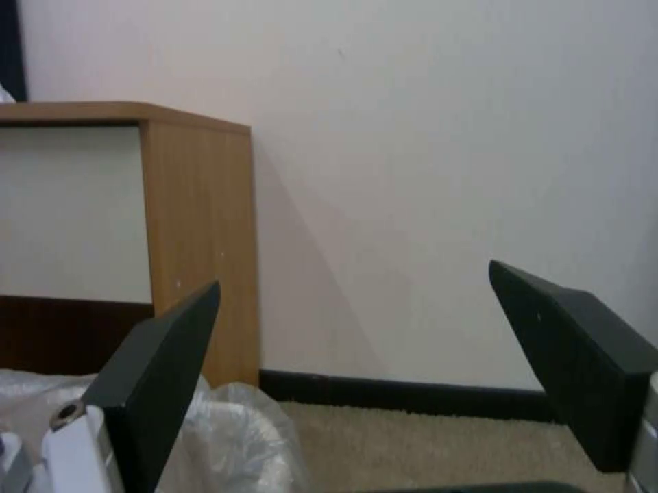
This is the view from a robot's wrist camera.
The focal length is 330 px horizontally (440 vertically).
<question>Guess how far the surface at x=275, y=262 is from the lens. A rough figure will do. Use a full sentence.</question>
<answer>From the lens, the surface at x=275, y=262 is about 27 inches away.</answer>
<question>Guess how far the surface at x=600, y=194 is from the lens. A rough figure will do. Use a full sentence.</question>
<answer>From the lens, the surface at x=600, y=194 is about 24 inches away.</answer>
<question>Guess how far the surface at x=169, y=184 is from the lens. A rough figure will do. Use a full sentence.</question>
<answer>From the lens, the surface at x=169, y=184 is about 15 inches away.</answer>
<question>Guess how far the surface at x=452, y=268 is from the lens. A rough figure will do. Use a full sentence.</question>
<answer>From the lens, the surface at x=452, y=268 is about 26 inches away.</answer>
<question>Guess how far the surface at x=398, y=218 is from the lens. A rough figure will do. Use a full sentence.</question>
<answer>From the lens, the surface at x=398, y=218 is about 25 inches away.</answer>
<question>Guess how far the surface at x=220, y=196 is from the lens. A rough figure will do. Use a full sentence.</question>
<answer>From the lens, the surface at x=220, y=196 is about 20 inches away.</answer>
